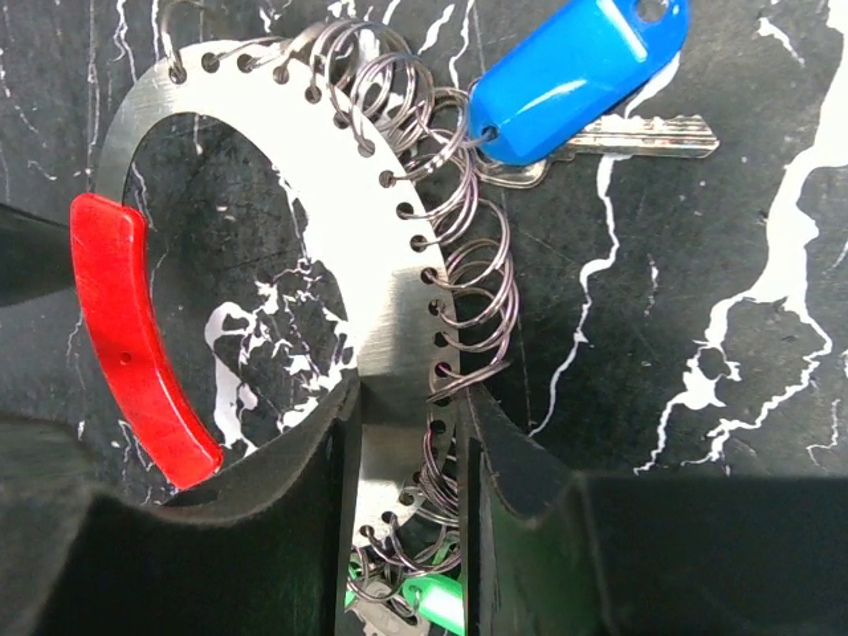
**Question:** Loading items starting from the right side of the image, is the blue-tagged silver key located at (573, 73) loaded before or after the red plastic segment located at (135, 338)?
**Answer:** before

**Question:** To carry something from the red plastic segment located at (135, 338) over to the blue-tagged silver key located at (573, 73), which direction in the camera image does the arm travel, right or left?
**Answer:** right

